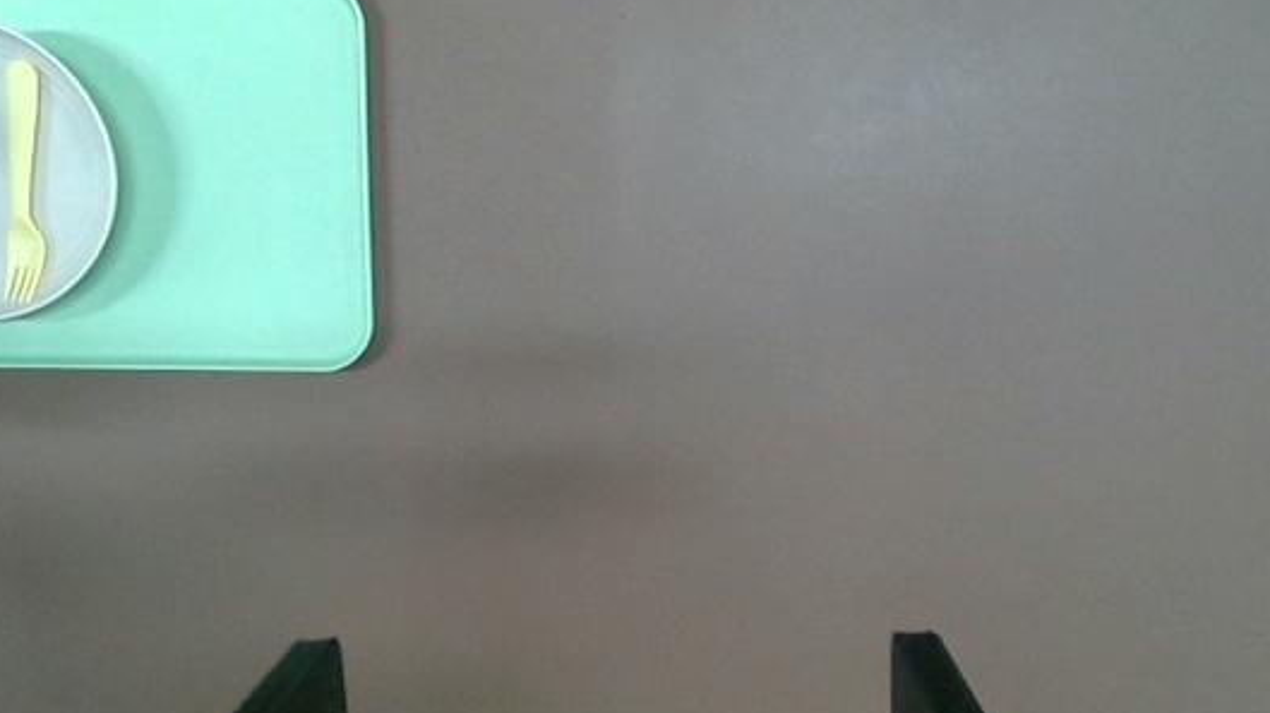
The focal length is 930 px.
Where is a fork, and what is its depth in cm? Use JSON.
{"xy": [22, 188], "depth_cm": 63.2}
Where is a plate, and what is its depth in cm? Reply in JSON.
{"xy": [78, 174], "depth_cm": 63.2}
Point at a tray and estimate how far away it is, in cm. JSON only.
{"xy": [241, 210], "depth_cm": 63.5}
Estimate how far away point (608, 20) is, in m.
0.614
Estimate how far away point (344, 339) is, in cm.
64.2
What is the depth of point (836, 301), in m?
0.631
